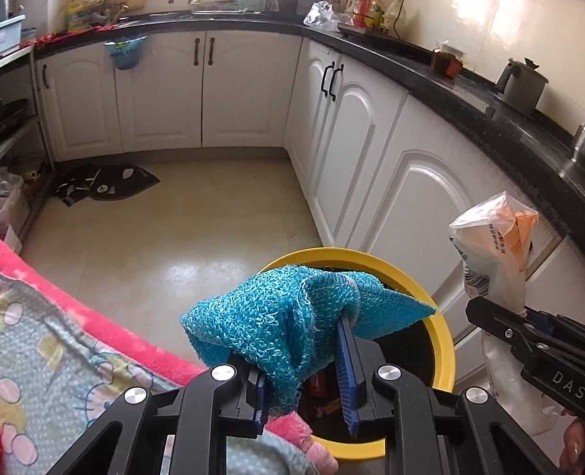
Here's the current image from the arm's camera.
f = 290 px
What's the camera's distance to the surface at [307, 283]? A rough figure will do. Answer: 4 inches
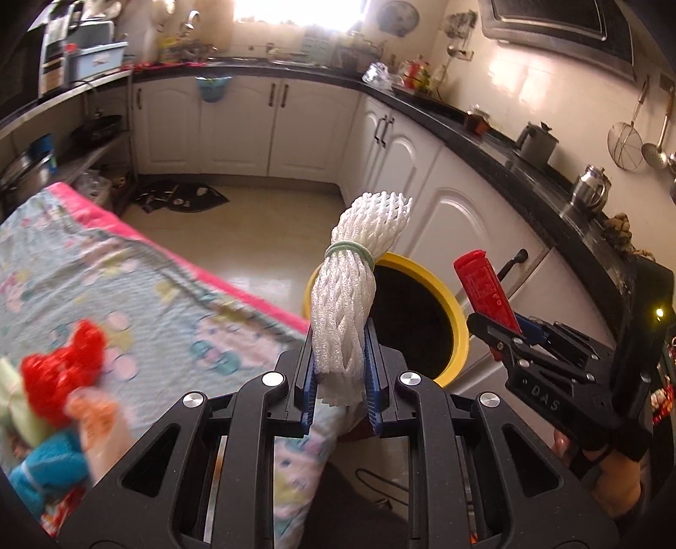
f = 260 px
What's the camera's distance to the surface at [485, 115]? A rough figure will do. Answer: 24 inches
